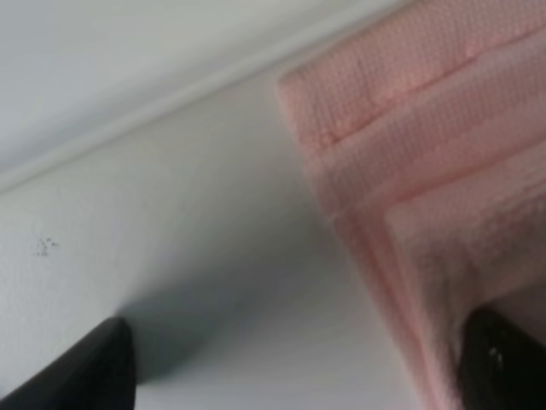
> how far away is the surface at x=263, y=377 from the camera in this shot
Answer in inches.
4.8in
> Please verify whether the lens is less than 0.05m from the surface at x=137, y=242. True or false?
false
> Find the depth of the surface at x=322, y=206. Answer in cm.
11.1cm
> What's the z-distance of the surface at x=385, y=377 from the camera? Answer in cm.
12.4cm
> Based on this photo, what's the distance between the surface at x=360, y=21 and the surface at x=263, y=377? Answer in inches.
3.2in
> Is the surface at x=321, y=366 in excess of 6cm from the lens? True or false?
true
